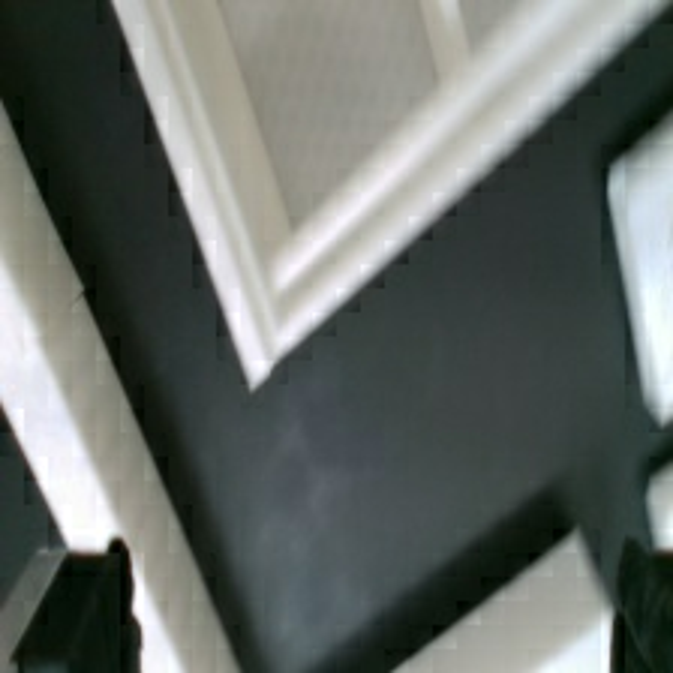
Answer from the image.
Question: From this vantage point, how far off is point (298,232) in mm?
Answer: 131 mm.

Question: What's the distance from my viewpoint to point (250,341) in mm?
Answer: 127 mm.

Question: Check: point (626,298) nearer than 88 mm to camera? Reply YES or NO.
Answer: NO.

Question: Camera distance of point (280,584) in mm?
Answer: 212 mm.

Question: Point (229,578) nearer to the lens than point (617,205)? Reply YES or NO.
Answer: NO.

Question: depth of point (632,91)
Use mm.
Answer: 174 mm.

